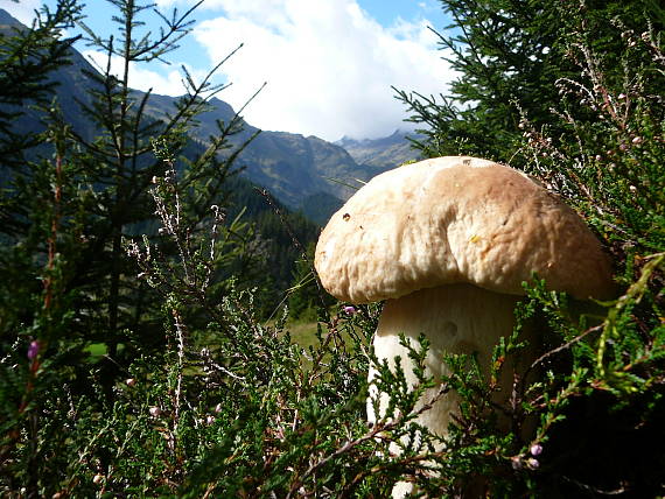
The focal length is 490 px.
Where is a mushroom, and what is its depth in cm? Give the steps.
Location: (453, 259)
Endpoints: (322, 282), (593, 236)
Apparent size = √((593 − 322)² + (282 − 236)²) = 275 px
Actual size ≈ 13.1 cm
Depth = focal length × actual size / apparent size = 490 × 13.1 / 275 = 23.3 cm
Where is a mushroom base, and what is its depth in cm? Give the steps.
Location: (445, 335)
Endpoints: (368, 403), (502, 294)
Apparent size = √((502 − 368)² + (403 − 294)²) = 173 px
Actual size ≈ 8.3 cm
Depth = focal length × actual size / apparent size = 490 × 8.3 / 173 = 23.5 cm
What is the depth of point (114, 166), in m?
0.258
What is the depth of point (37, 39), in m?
0.256
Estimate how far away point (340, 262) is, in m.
0.235
